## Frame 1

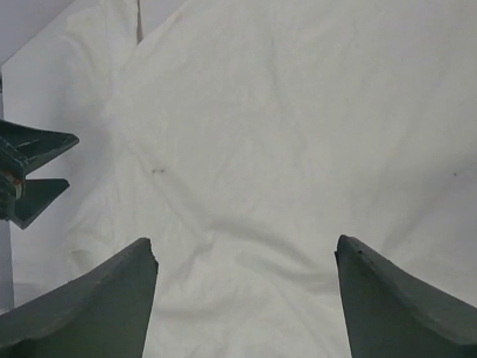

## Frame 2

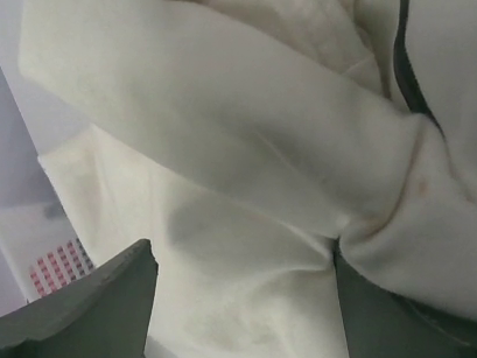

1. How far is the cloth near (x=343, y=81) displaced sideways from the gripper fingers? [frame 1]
7 centimeters to the right
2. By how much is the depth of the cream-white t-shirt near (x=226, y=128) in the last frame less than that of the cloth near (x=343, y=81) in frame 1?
23 centimeters
